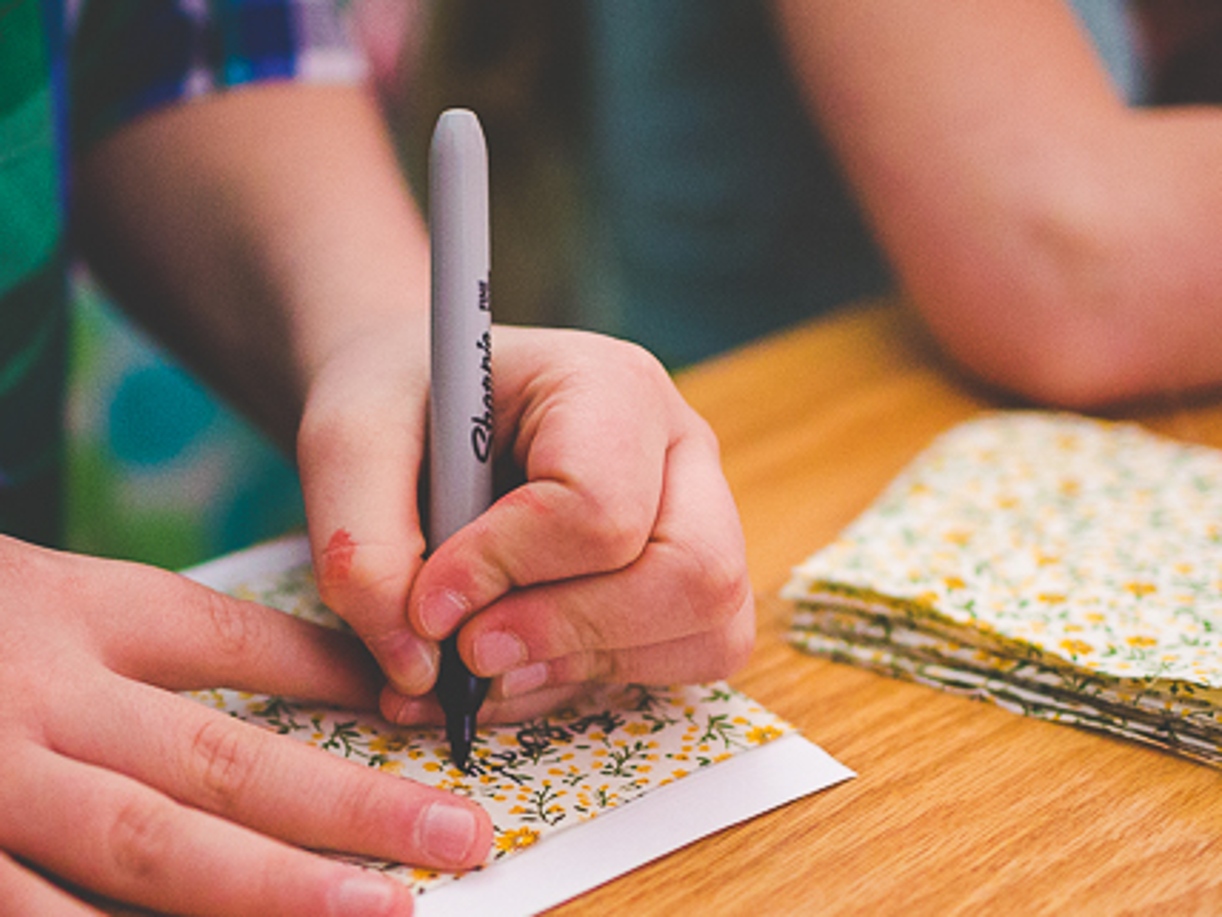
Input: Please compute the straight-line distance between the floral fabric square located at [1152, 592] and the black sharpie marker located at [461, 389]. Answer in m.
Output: It comes to 0.162 metres.
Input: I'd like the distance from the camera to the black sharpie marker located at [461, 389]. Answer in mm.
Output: About 292 millimetres.
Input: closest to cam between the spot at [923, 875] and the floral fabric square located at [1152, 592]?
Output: The spot at [923, 875] is in front.
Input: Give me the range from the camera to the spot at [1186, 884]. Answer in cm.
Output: Roughly 27.9 centimetres from the viewpoint.
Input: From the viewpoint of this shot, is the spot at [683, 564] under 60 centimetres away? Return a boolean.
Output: true
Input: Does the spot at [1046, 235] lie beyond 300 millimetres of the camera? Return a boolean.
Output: true
